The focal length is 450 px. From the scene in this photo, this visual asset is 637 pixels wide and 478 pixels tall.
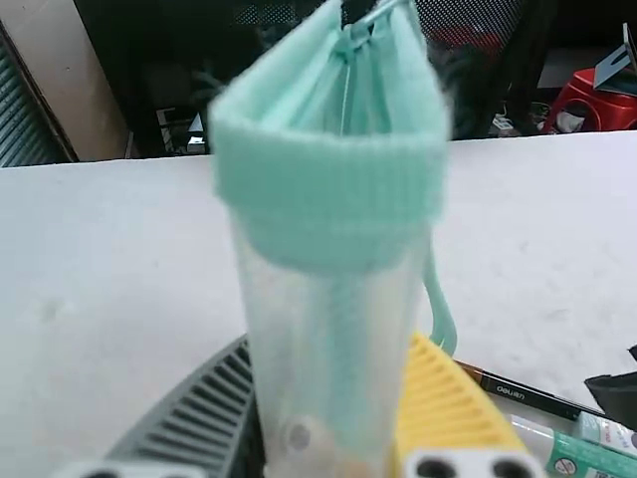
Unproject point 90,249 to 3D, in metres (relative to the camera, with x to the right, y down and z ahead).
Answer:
(-0.190, 0.007, 0.375)

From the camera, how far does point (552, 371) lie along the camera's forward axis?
284 mm

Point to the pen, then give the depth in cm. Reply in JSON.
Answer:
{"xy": [518, 391], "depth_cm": 26.9}

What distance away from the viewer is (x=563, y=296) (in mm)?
335

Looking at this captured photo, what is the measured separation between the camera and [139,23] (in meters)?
1.415

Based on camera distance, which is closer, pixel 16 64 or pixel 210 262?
pixel 210 262

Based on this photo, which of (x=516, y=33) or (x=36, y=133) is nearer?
(x=516, y=33)

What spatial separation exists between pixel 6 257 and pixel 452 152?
1.438 ft

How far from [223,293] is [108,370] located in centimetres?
9.1

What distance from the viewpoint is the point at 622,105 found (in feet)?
4.866

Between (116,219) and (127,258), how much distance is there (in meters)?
0.058

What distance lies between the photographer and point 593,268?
14.09 inches

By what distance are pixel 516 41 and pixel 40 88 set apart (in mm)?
886

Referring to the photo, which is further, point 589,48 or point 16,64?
point 589,48

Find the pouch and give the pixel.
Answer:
(328, 199)

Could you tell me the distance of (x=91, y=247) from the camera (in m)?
0.377

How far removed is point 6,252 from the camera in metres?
0.370

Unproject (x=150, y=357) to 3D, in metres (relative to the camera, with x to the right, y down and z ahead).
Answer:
(-0.109, 0.076, 0.293)

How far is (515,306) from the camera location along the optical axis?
0.327 m
